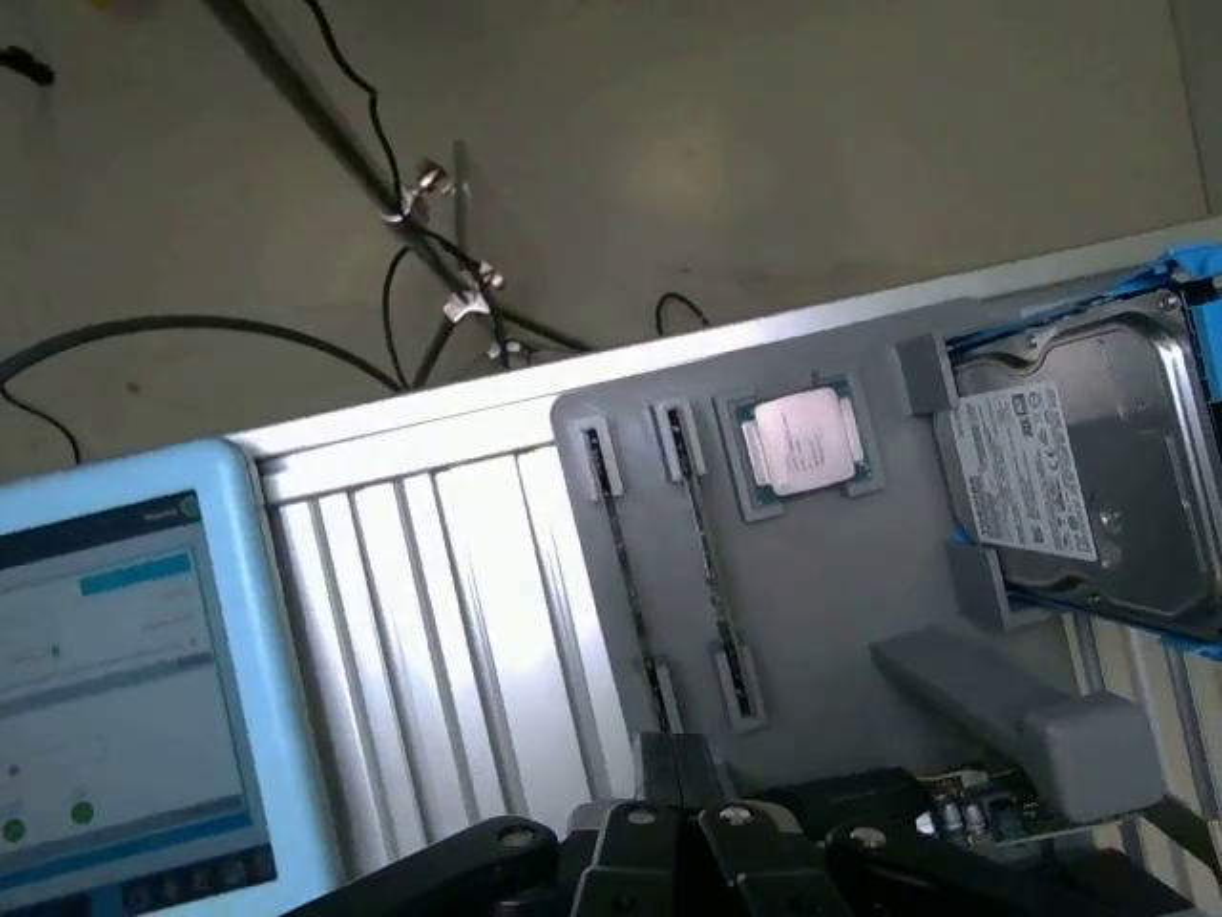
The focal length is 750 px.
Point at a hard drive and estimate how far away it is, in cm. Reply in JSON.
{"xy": [1070, 488], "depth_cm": 25.0}
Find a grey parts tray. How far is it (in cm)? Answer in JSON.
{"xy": [841, 595], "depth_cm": 34.0}
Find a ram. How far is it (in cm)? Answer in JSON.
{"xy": [705, 562], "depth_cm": 33.5}
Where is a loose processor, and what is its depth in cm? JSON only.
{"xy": [802, 446], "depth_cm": 32.7}
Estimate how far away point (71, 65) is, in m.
1.205
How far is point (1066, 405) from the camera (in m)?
0.243
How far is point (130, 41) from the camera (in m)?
1.207
